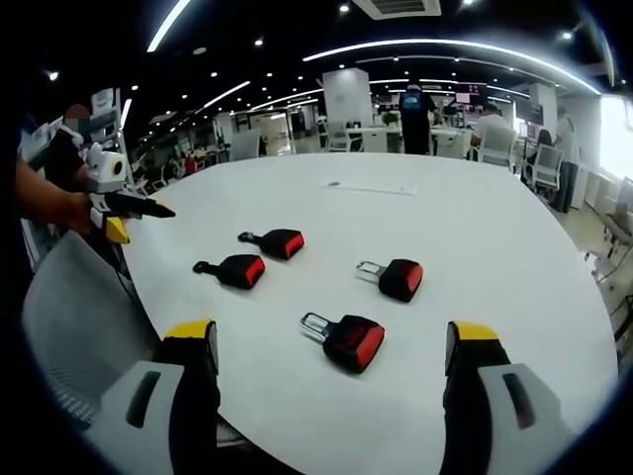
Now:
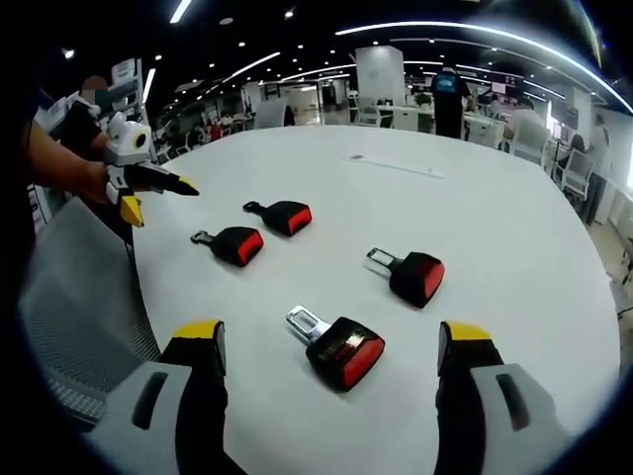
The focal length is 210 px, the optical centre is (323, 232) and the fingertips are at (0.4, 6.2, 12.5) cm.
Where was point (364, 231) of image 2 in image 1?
[350, 248]
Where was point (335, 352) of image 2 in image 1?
[347, 340]
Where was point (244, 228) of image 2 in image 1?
[246, 255]
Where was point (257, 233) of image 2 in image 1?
[259, 258]
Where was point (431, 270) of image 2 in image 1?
[411, 271]
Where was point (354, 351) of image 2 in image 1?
[362, 338]
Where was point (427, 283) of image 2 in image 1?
[410, 282]
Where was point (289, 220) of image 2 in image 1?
[285, 245]
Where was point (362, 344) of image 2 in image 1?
[367, 332]
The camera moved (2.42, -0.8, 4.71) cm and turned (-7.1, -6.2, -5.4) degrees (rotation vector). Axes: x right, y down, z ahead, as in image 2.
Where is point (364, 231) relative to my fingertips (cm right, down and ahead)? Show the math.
Same point in image 1: (350, 248)
Lens distortion: small
Without the rotation = (350, 248) rotated by (7.1, 6.2, 5.4) degrees = (373, 226)
Parallax in x = 373 - 364 = 9 px, too small to triangulate
Depth by eye ≈ 30.1 cm
Right of the camera ≈ 6.0 cm
Down from the camera ≈ -0.3 cm
Offset = (right, down, depth) - fingertips = (6.0, -0.3, 30.1) - (0.4, 6.2, 12.5) = (5.6, -6.5, 17.6) cm
Between the fingers? no
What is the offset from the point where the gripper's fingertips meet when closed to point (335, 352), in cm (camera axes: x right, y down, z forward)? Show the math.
Same point in image 1: (347, 340)
Lens distortion: large, but it mostly cancels out here
Without the rotation = (347, 340) rotated by (7.1, 6.2, 5.4) degrees = (360, 313)
Parallax in y = 313 - 352 = -39 px
Pixels from centre = 313 - 232 = 81 px
Depth = (focal length * move down - pixels from centre * move ahead) / parallax = (210 * (-0.8) - 81 * 4.71) / (-39) = (-168 - 381.51) / (-39) = -549.51 / (-39) = 14.1 cm
Right of the camera ≈ 0.9 cm
Down from the camera ≈ 9.2 cm
Offset = (right, down, depth) - fingertips = (0.9, 9.2, 14.1) - (0.4, 6.2, 12.5) = (0.5, 3.0, 1.6) cm
Between the fingers? no
